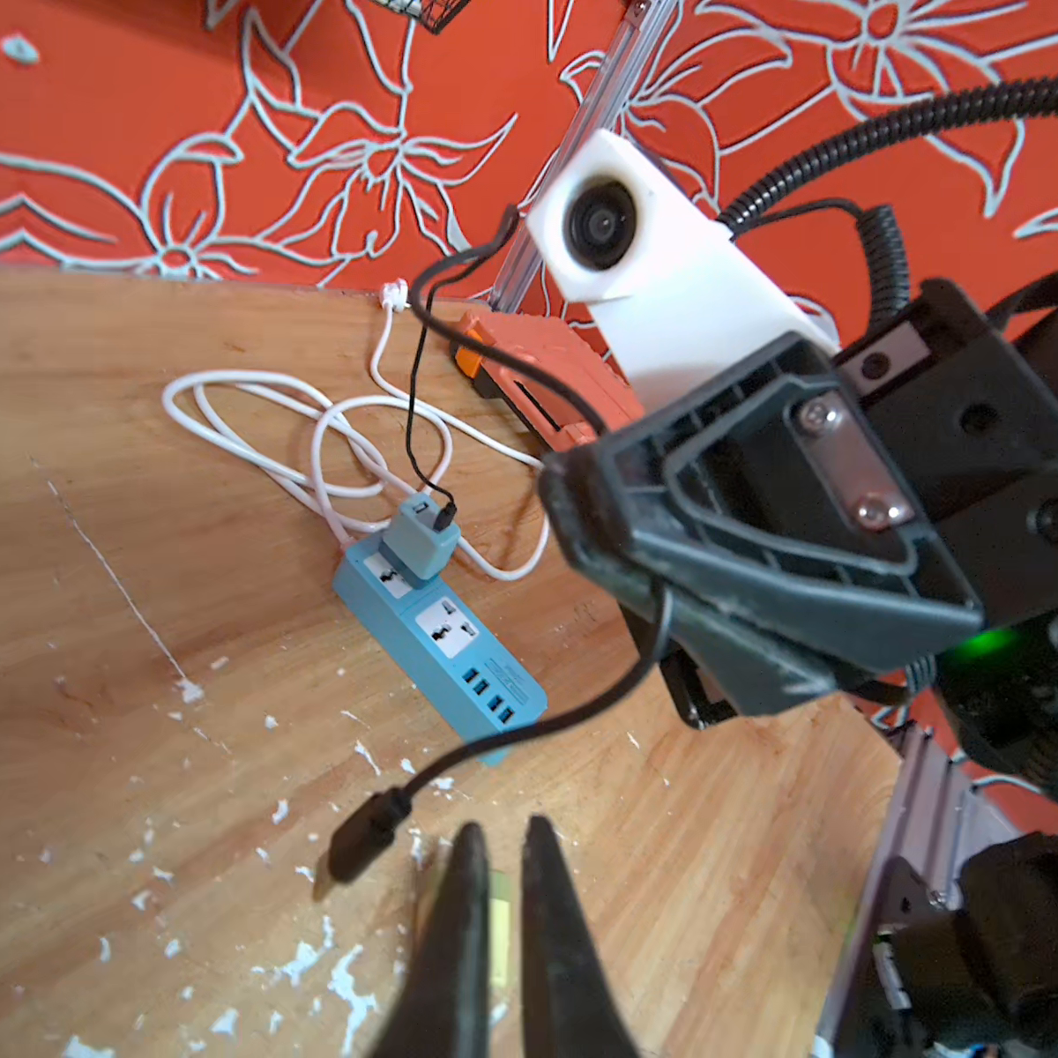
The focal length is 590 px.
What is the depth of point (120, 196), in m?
0.50
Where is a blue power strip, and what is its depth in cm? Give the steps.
Position in the image: (474, 681)
Edge pixels: (403, 669), (468, 610)
Span in the image = sqrt((468 - 403)^2 + (669 - 610)^2) = 88 px
True span: about 5.5 cm
Distance from the camera = focal length * true span / span in the image = 590 * 5.5 / 88 = 36.9 cm
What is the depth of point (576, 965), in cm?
6.7
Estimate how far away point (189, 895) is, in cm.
25.8
